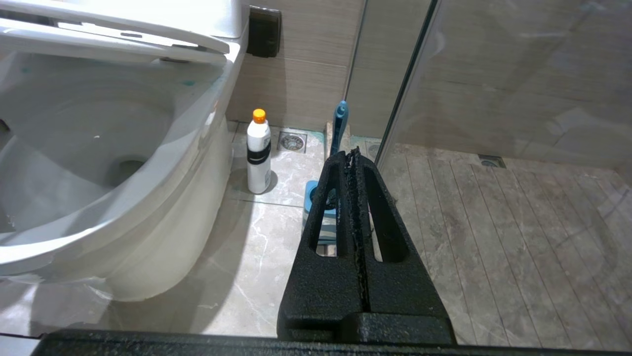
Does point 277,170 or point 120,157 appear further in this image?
point 277,170

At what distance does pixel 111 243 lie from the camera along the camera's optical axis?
0.410 m

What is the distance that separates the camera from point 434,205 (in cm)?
87.9

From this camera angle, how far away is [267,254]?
77.5 centimetres

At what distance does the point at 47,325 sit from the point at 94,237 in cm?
40.8

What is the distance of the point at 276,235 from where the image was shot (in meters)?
0.815

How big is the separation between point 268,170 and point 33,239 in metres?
0.534

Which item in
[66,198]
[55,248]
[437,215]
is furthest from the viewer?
[437,215]

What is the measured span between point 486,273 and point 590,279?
0.257 metres

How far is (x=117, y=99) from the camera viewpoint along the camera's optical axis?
638 mm

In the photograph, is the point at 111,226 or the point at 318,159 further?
the point at 318,159

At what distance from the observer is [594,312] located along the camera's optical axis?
69.3 cm

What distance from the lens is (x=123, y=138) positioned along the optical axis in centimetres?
66.1

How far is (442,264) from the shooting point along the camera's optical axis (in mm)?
749

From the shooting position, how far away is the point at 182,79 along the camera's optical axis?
22.23 inches

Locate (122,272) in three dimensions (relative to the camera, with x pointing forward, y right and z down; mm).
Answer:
(537, -328, 164)

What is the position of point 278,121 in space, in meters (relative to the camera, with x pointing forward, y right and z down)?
(1.081, -0.126, -0.186)

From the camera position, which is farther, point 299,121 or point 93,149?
point 299,121

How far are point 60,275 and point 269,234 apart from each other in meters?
0.473

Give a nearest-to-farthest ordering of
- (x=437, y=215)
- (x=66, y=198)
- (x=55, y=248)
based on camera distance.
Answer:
(x=55, y=248)
(x=66, y=198)
(x=437, y=215)

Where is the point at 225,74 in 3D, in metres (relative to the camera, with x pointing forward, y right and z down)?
(0.589, -0.166, -0.187)

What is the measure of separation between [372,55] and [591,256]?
2.505 feet

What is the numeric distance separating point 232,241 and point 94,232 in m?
0.426
